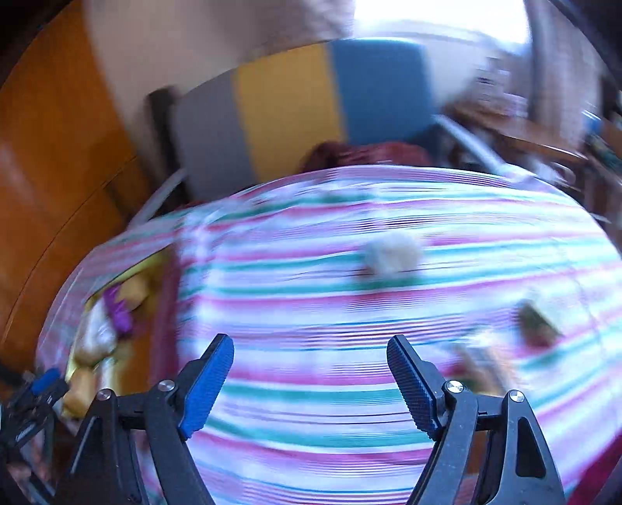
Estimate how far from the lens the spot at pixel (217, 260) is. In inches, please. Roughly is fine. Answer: The spot at pixel (217, 260) sits about 14 inches away.
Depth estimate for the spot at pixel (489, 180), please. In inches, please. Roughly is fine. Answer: Somewhere near 15 inches.
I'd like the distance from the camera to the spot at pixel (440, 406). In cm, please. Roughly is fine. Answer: Approximately 6 centimetres.
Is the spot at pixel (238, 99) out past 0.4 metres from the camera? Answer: yep
